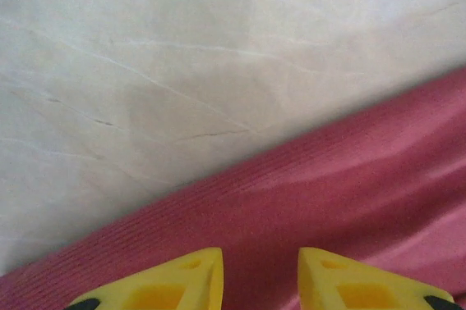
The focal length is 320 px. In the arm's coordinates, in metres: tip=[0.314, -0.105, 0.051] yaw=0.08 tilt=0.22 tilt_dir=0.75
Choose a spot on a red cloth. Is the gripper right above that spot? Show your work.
Red cloth: pixel (394, 183)
Where the gripper would land: (247, 217)
Gap right in the picture ≈ 0.059 m
Gap up in the picture ≈ 0.007 m
Picture right, in the arm's axes = (cos(yaw), sin(yaw)) = (cos(0.08), sin(0.08)) = (0.997, 0.080)
Picture up, in the arm's axes = (-sin(yaw), cos(yaw)) = (-0.080, 0.997)
Move = gap right × picture right + gap up × picture up = 0.059 × (0.997, 0.080) + 0.007 × (-0.080, 0.997) = (0.058, 0.012) m
Goal = tip + move = (0.314, -0.105) + (0.058, 0.012) = (0.372, -0.093) m
Length of the move = √(0.058² + 0.012²) = 0.059 m
Lined up (within 0.02 m)? 0.059 ≥ 0.02, so no
